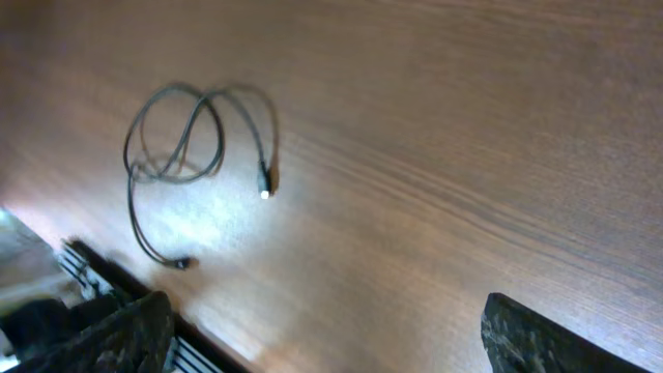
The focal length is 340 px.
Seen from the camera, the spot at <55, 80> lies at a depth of 0.647 m.
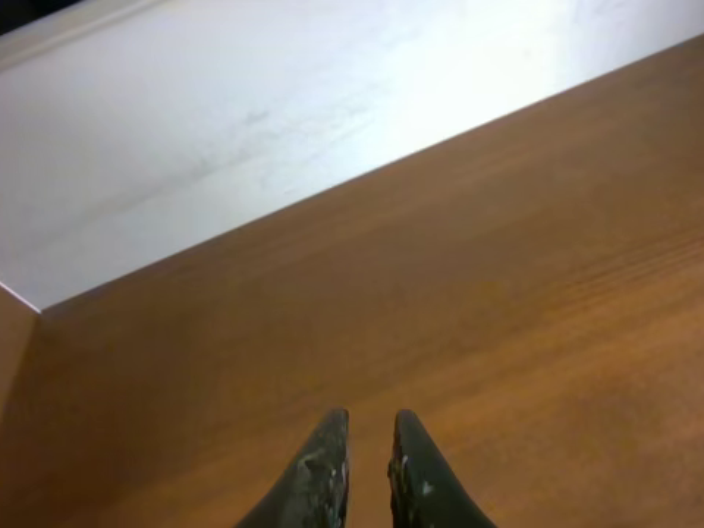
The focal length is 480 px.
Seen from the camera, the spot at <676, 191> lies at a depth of 0.601 m.
